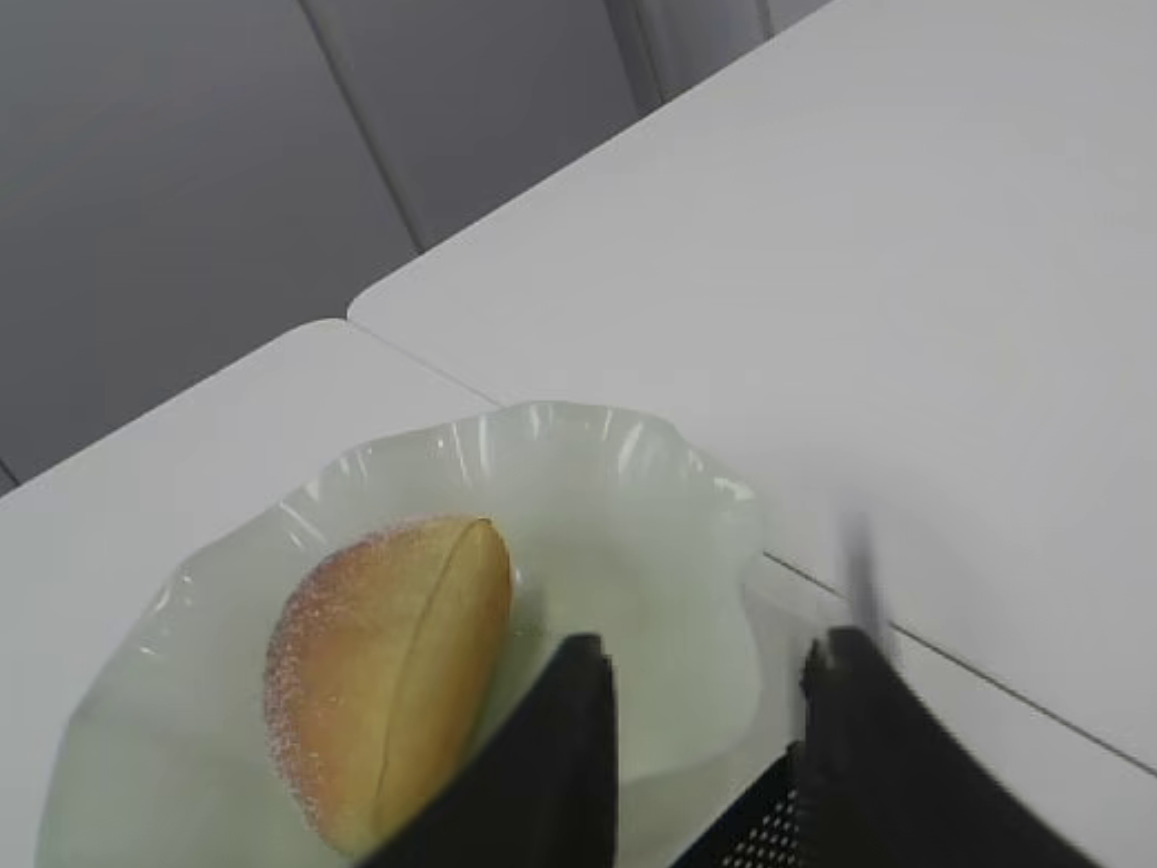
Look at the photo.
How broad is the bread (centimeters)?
7 centimetres

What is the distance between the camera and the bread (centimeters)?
33 centimetres

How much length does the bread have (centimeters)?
10 centimetres

